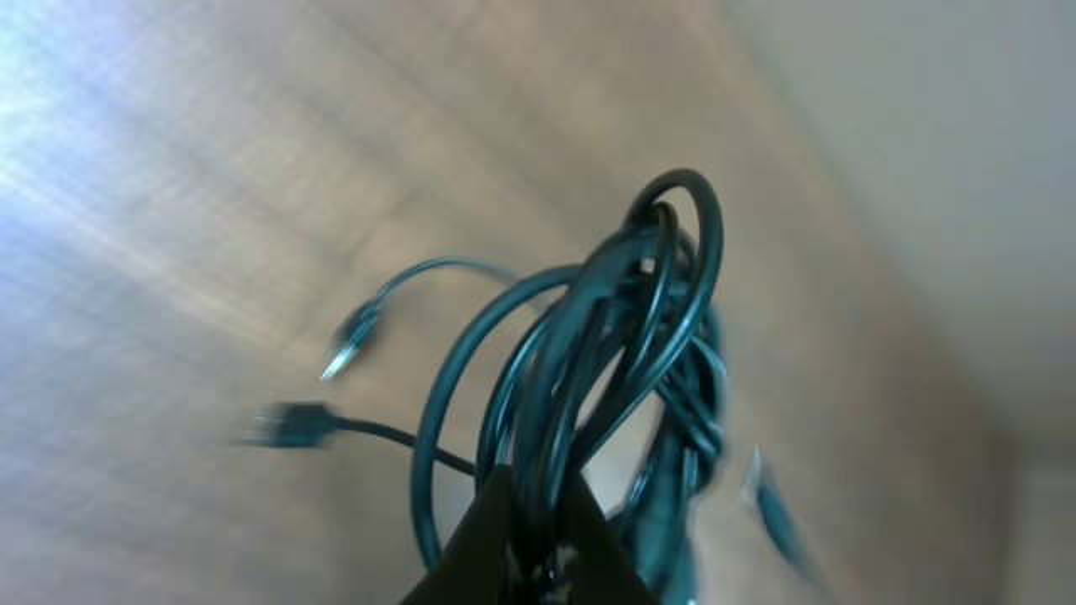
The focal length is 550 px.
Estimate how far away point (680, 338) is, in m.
0.10
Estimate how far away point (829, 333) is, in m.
0.47
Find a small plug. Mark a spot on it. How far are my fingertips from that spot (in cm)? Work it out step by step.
Where the fingertips would meet: at (533, 496), depth ~ 9.5 cm
Small plug: at (357, 330), depth ~ 24.5 cm
Ahead = object depth - fingertip depth = 24.5 - 9.5 = 15.0 cm
Right of the fingertips ~ -8.1 cm
Down from the fingertips ~ -2.2 cm
Total distance = sqrt(ahead**2 + right**2 + down**2) = sqrt(15.0**2 + (-8.1)**2 + (-2.2)**2) = 17.2 cm
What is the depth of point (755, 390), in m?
0.41
